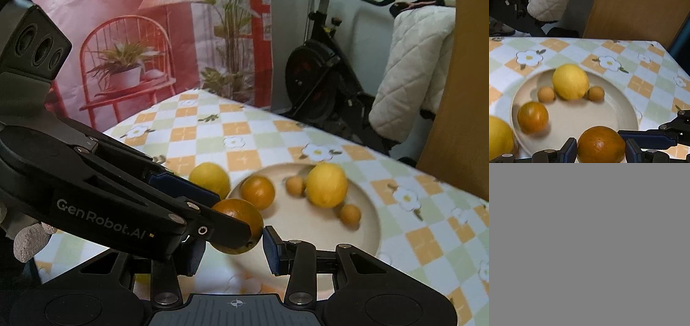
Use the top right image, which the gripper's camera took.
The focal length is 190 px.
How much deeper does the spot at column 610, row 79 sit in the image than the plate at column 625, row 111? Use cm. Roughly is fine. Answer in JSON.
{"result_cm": 8}
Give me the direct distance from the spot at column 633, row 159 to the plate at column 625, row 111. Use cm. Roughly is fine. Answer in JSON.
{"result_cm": 21}
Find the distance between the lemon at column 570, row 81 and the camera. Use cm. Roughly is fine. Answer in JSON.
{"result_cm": 29}
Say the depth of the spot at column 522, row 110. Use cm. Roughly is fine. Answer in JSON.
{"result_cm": 24}
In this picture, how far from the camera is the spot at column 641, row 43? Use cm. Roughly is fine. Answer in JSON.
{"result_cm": 59}
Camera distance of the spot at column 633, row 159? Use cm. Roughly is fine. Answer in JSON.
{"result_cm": 11}
